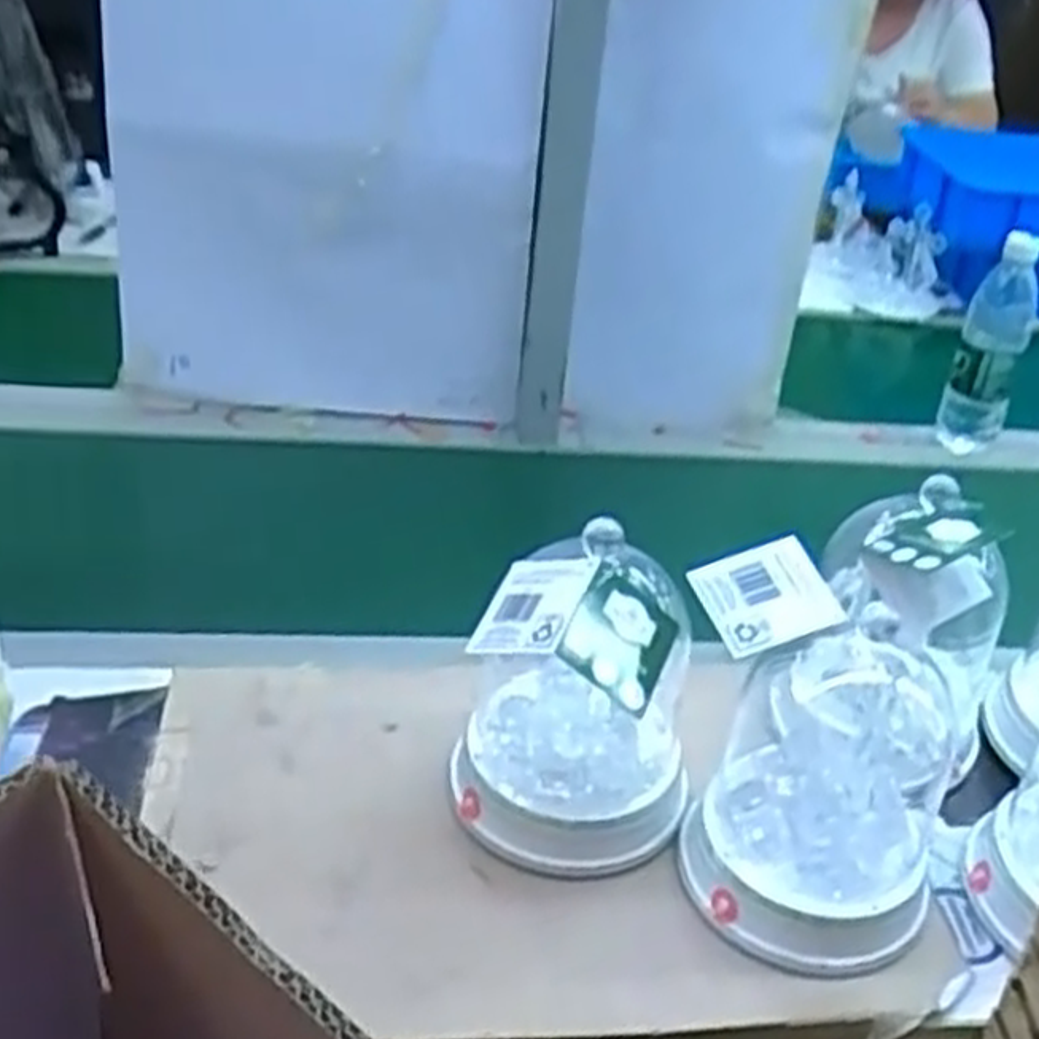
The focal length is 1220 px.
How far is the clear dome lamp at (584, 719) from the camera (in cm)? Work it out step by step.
Edges: (621, 525), (500, 857)
Real size ≈ 21.8 cm
Size in pixels = √((621 - 500)² + (857 - 525)²) = 353 px
Depth = focal length × real size / size in pixels = 1220 × 21.8 / 353 = 75.3 cm
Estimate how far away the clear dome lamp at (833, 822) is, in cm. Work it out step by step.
Edges: (835, 630), (833, 975)
Real size ≈ 20.7 cm
Size in pixels = √((835 - 833)² + (975 - 630)²) = 345 px
Depth = focal length × real size / size in pixels = 1220 × 20.7 / 345 = 73.2 cm
